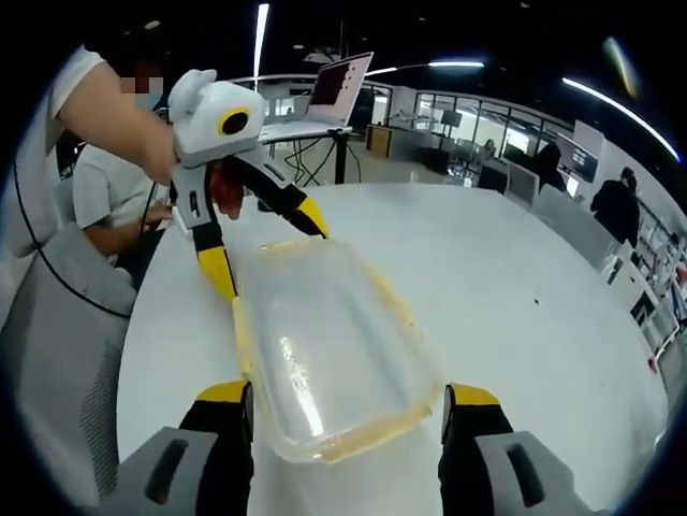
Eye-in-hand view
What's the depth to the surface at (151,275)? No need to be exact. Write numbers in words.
twenty-six centimetres
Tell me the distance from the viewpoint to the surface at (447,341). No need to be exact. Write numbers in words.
twenty-two centimetres
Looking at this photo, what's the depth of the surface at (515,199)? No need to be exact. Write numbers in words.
one hundred fifty-eight centimetres
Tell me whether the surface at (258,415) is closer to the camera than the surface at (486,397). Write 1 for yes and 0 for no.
0
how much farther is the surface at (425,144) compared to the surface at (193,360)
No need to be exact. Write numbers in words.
four hundred three centimetres
